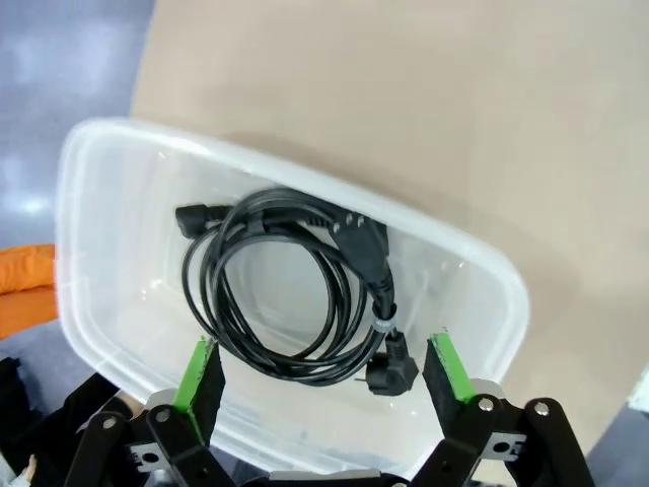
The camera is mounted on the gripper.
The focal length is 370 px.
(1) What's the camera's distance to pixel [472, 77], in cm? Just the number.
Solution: 24.9
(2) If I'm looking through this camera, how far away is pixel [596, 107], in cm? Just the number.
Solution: 22.7
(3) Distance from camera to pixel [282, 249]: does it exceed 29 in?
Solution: No.
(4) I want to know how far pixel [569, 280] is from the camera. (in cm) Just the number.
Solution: 27.1
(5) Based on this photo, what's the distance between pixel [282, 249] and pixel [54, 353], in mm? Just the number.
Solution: 2052
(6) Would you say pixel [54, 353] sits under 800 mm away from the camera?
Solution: No.
